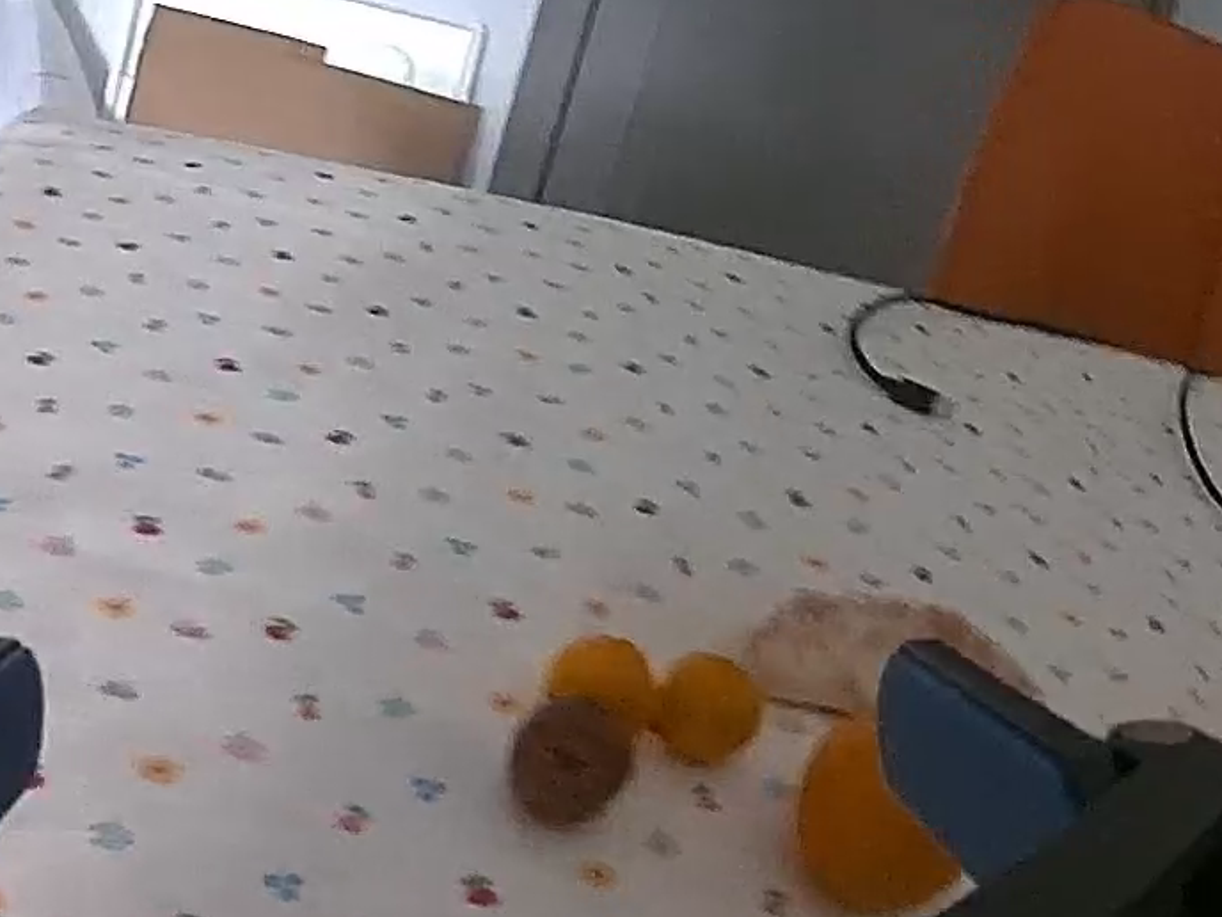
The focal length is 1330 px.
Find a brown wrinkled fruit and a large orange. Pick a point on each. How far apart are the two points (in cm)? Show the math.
Brown wrinkled fruit: at (571, 759), depth ≈ 25.7 cm
Large orange: at (867, 855), depth ≈ 24.8 cm
Gap across the image ≈ 6.4 cm
Depth gap = 25.7 - 24.8 = 0.9 cm
Total distance = sqrt(gap across the image^2 + depth gap^2) = sqrt(6.4^2 + 0.9^2) = 6.5 cm
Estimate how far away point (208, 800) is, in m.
0.246
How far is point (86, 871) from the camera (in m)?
0.221
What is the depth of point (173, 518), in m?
0.323
